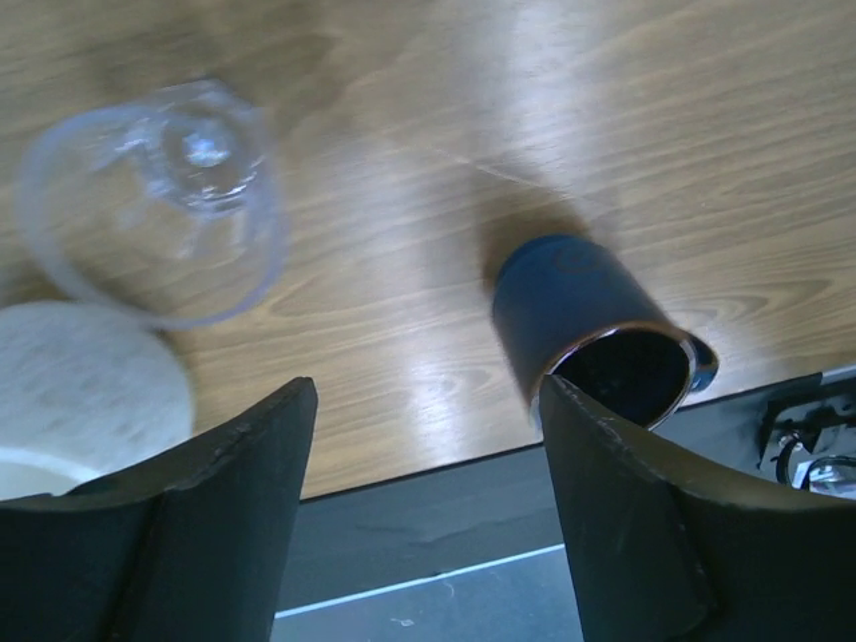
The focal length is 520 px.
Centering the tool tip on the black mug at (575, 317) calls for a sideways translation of 2.1 inches right.
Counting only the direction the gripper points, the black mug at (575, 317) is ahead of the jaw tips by 1.4 inches.
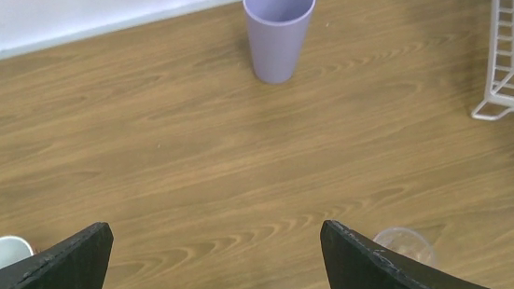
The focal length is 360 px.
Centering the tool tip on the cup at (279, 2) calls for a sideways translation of 3.3 inches right.
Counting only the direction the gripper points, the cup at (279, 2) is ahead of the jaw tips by 16.3 inches.
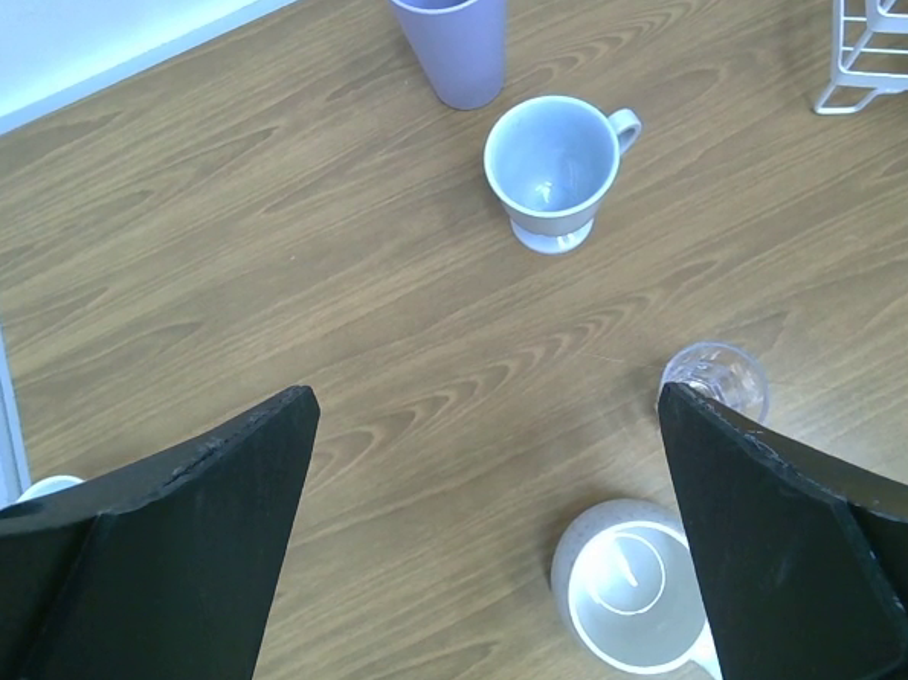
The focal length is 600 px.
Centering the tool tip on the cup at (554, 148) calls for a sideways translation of 1.9 inches right.
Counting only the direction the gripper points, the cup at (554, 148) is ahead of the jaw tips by 11.3 inches.
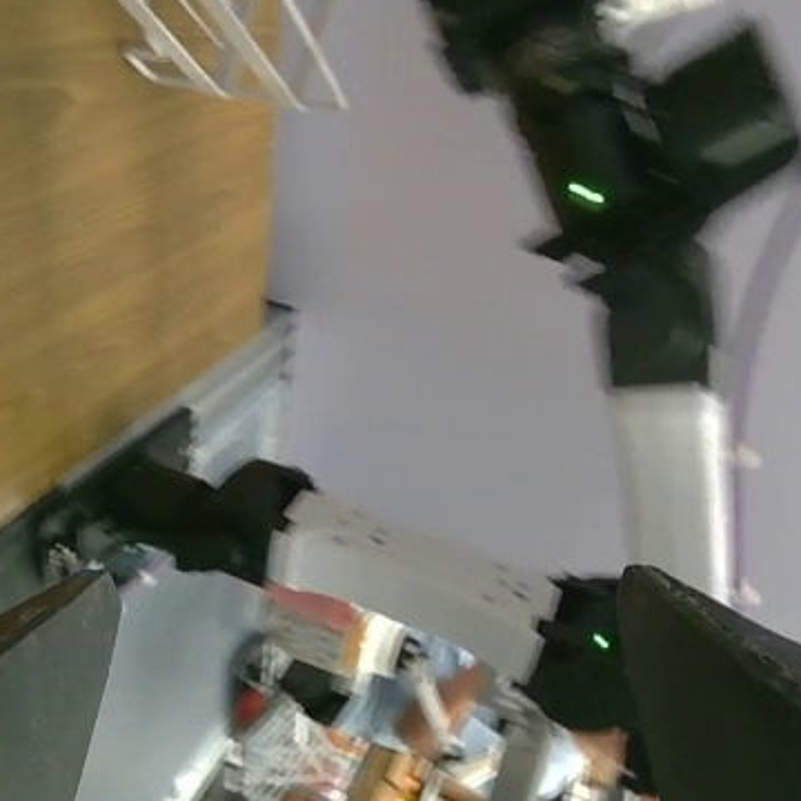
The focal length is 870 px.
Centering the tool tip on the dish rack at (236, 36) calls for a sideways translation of 2.6 inches left.
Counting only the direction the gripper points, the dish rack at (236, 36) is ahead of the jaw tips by 14.8 inches.
